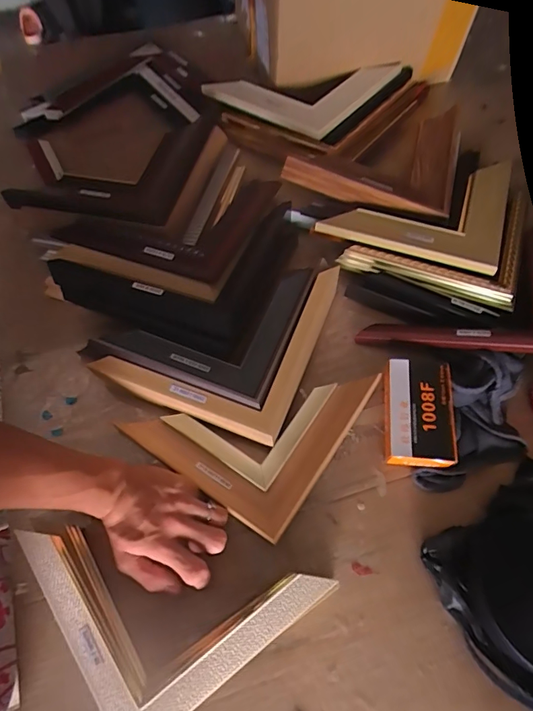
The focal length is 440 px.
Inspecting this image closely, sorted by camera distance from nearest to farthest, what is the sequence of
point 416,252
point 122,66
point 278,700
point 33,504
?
point 33,504 → point 278,700 → point 416,252 → point 122,66

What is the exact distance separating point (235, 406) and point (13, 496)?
19.1 centimetres

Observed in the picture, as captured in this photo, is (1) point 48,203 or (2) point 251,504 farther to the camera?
(1) point 48,203

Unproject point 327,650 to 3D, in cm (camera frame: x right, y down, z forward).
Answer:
(5.3, 25.9, 38.7)

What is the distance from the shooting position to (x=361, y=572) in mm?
409

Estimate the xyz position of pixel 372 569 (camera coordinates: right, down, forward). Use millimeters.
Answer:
(98, 198, 409)

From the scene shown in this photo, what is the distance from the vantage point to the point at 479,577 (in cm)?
38.2

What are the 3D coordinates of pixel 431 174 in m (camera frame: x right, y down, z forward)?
(0.204, -0.225, 0.547)

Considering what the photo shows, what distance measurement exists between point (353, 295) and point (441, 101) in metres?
0.414

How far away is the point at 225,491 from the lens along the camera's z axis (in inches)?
16.84

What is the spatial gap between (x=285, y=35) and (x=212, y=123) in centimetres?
14.2

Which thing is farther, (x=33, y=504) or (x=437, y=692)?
(x=437, y=692)

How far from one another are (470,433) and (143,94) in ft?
2.025

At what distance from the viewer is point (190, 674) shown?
13.62 inches

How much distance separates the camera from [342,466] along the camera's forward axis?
0.449 m

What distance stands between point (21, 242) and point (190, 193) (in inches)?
9.33

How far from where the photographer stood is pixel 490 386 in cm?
43.9

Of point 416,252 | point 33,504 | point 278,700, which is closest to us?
point 33,504

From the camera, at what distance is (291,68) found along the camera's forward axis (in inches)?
23.94

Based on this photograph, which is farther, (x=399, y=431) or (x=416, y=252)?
(x=416, y=252)

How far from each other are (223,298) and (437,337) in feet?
0.762

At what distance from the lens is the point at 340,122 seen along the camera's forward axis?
1.846 feet

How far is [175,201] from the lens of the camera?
504 mm
